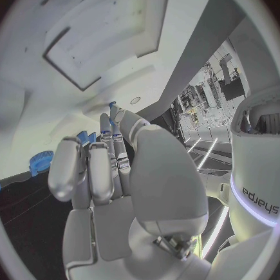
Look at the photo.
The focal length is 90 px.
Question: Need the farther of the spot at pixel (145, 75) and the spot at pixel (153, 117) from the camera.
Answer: the spot at pixel (153, 117)

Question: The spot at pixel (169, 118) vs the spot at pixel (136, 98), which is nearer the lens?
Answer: the spot at pixel (136, 98)

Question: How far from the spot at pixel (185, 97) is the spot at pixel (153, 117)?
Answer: roughly 345.9 centimetres

